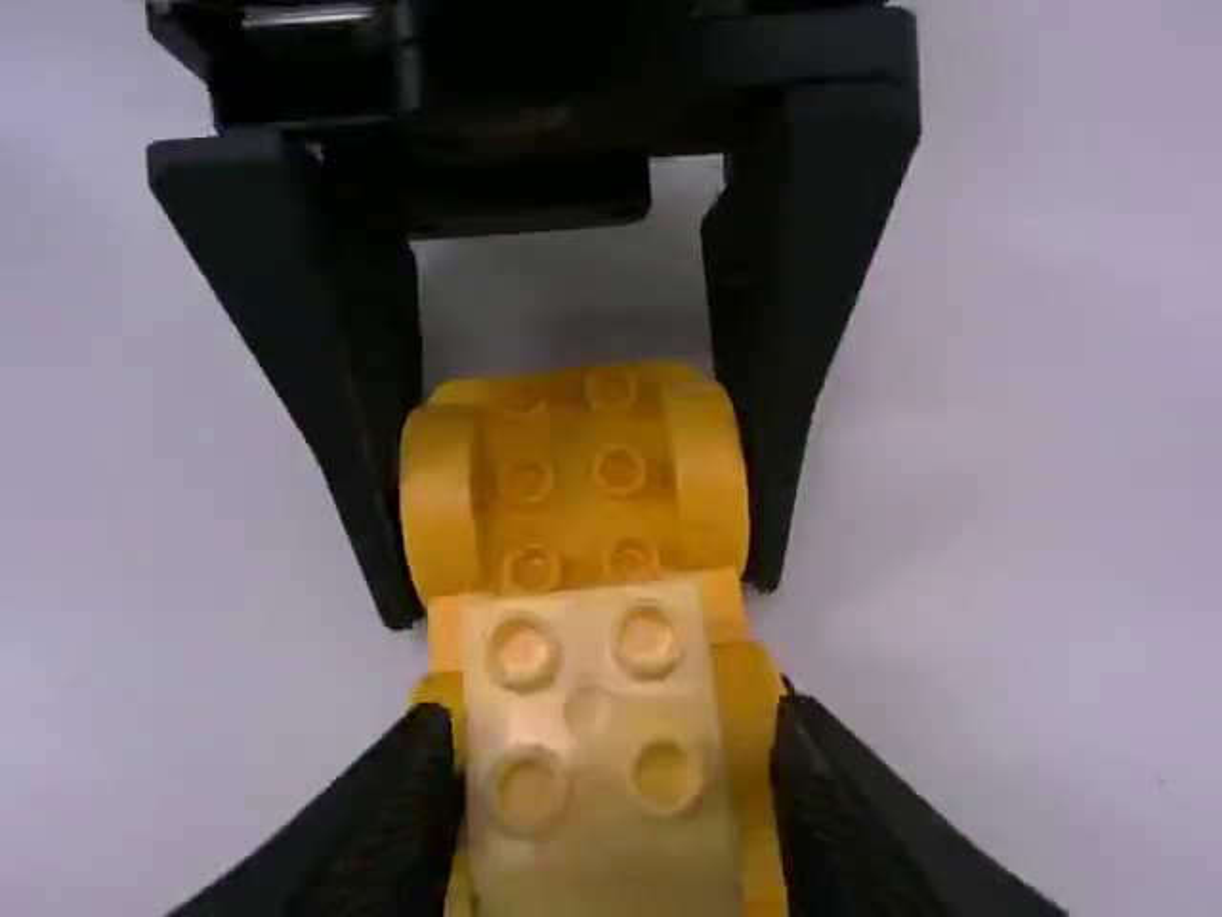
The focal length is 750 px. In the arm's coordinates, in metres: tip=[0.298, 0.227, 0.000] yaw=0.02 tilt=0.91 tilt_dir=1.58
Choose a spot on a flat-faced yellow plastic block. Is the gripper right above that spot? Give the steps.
Flat-faced yellow plastic block: pixel (600, 816)
Spot straight below the gripper: (618, 743)
Error right in the image ≈ -0.002 m
Error up in the image ≈ -0.009 m
Image right, in the arm's axes = (cos(yaw), sin(yaw)) = (cos(0.02), sin(0.02)) = (1.000, 0.020)
Image up, in the arm's axes = (-sin(yaw), cos(yaw)) = (-0.020, 1.000)
Move = error right × image right + error up × image up = -0.002 × (1.000, 0.020) + (-0.009) × (-0.020, 1.000) = (-0.002, -0.009) m
New position = tip + move = (0.298, 0.227) + (-0.002, -0.009) = (0.296, 0.218) m
Distance to move = √((-0.002)² + (-0.009)²) = 0.009 m
Lined up (within 0.02 m)? 0.009 < 0.02, so yes
